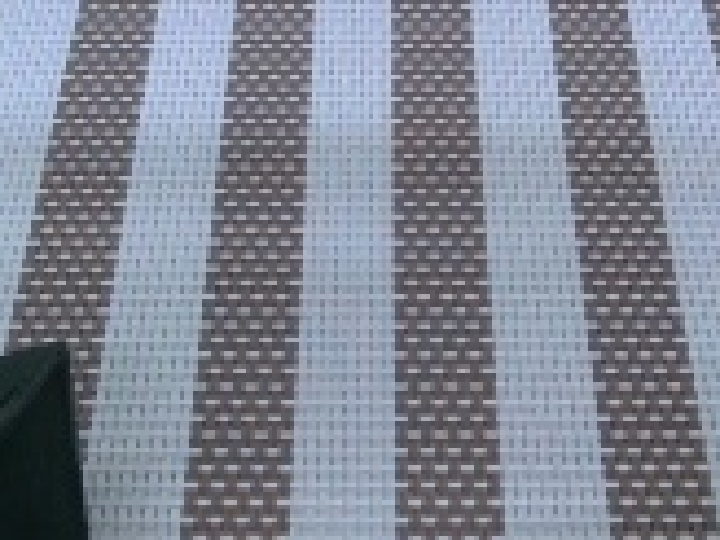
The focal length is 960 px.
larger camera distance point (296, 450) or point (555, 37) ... Point (555, 37)
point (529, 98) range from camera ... 13.1 centimetres
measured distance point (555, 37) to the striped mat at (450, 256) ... 4.1 centimetres
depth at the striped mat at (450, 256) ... 11.7 centimetres
